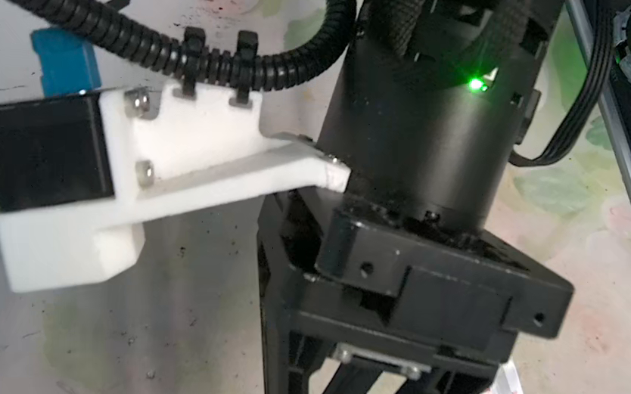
**Find out if pixel (551, 365) is farther than 170 millimeters from the camera**
yes

**Find out if pixel (590, 167) is farther than 600 millimeters from the camera**
no

**Find out if pixel (446, 161) is farther than 210 millimeters from the camera**
no

